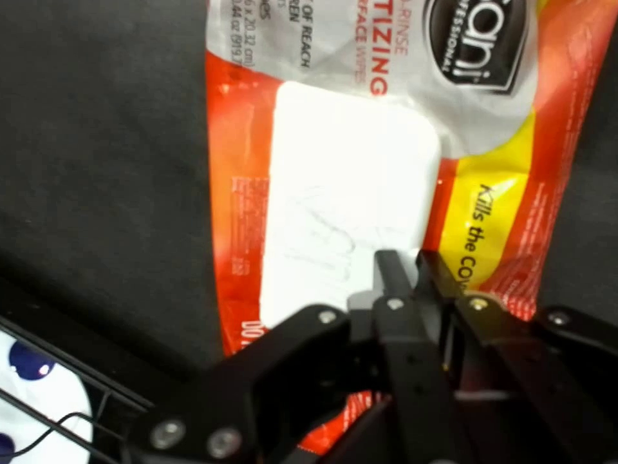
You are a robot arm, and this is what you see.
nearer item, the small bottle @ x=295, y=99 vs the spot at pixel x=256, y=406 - No small bottle in this image.
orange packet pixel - x=532, y=155
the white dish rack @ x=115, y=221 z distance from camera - Can't see any white dish rack.
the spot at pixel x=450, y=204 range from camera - 16.3 centimetres.
